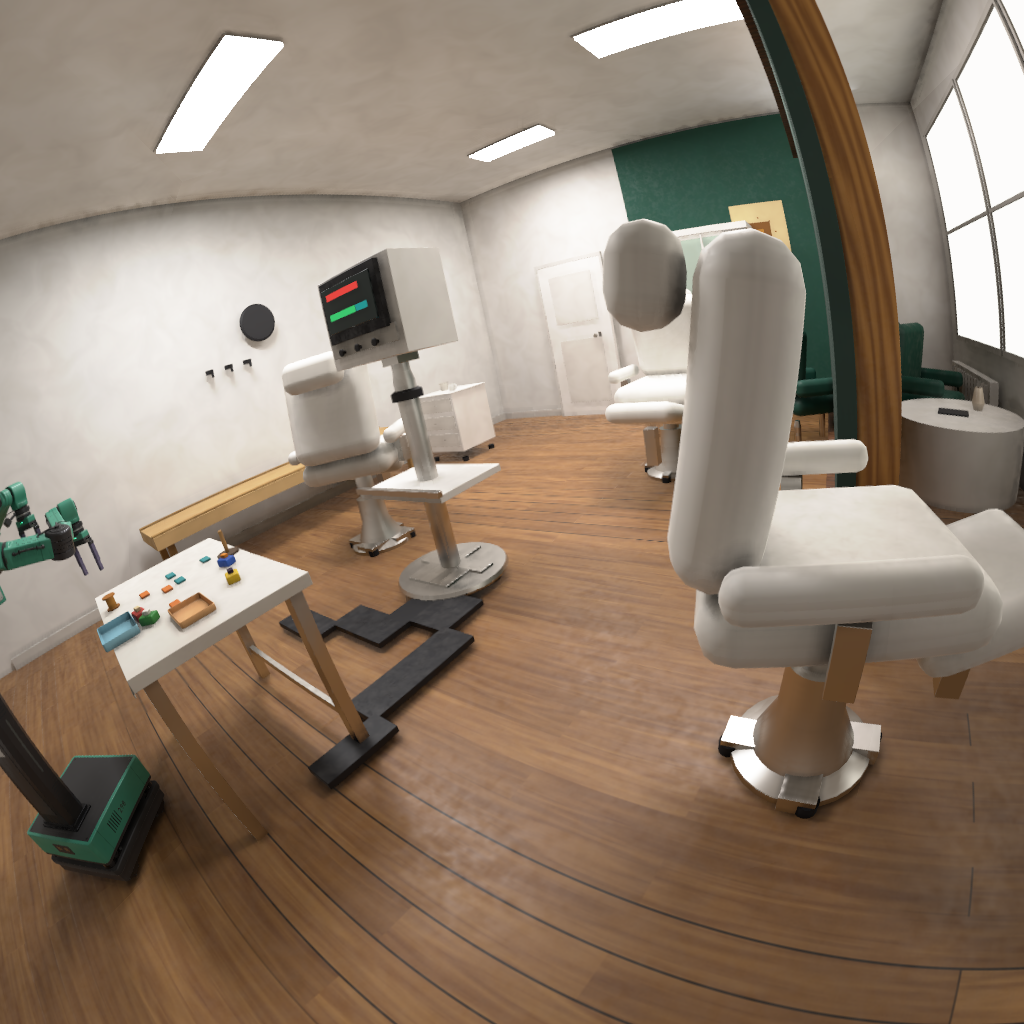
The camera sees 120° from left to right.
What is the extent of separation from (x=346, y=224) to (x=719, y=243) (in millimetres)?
5491

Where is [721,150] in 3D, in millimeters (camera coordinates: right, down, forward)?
(2249, -3881, 3903)

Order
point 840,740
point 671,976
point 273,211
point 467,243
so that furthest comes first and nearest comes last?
point 467,243, point 273,211, point 840,740, point 671,976

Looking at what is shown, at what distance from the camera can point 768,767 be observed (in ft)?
3.503

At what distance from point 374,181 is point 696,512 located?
5.563 meters

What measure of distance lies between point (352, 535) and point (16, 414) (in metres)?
3.081

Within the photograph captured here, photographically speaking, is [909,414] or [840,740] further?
[909,414]

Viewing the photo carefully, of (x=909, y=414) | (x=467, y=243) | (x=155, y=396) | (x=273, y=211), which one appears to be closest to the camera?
(x=909, y=414)

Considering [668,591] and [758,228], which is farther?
[758,228]

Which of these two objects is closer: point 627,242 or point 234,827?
point 627,242

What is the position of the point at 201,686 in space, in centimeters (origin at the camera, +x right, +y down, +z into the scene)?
(-155.7, 87.5, 200.1)

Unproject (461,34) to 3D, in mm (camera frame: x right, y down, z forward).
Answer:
(-323, -3055, 2050)

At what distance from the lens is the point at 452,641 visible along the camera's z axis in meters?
1.996

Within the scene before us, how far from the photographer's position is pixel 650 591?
213.4 cm

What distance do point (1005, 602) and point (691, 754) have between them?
3.123ft

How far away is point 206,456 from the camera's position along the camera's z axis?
3.812 metres

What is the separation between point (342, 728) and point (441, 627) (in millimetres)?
649

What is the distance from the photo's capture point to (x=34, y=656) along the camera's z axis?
97.07 inches

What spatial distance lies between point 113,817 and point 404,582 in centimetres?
183.1

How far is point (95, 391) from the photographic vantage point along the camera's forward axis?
2902 millimetres

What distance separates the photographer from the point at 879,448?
1.284m

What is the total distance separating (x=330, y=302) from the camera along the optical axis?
2.032 metres

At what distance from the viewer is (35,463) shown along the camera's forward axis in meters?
2.529
